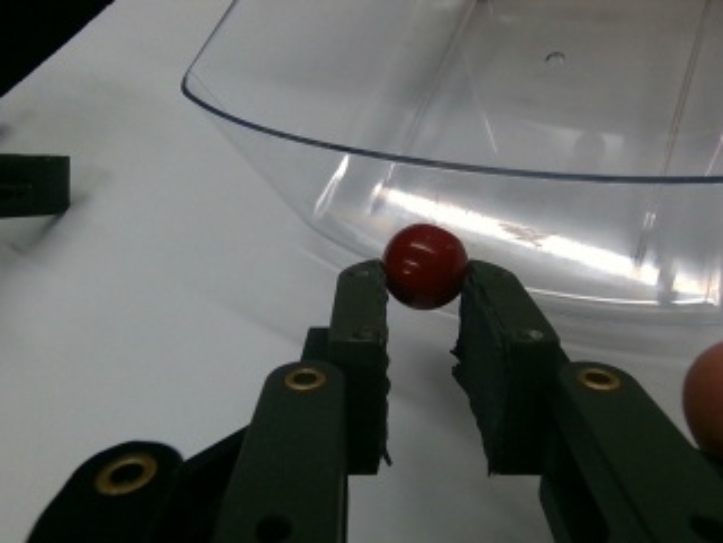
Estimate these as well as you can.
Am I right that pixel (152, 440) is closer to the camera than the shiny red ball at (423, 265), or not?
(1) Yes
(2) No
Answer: (2)
